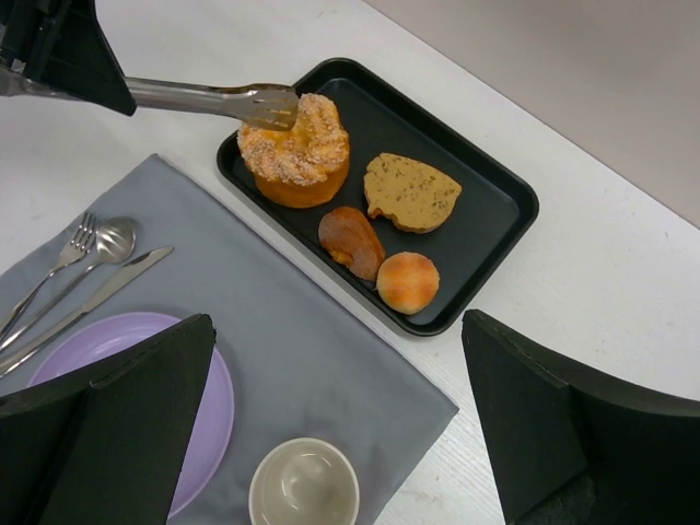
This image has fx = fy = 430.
Which is more close to camera, the brown slice seen at 412,191 or the spot at 252,399? Answer in a sentence. The spot at 252,399 is closest.
Compute the depth of the dark pastry seen at 350,243 in camera coordinates. I need it in centimetres. Tell me briefly. About 48.1 cm from the camera.
Give me the depth of the small bun seen at 408,281. I need it in centimetres. Answer in a sentence. Its depth is about 44.9 cm.
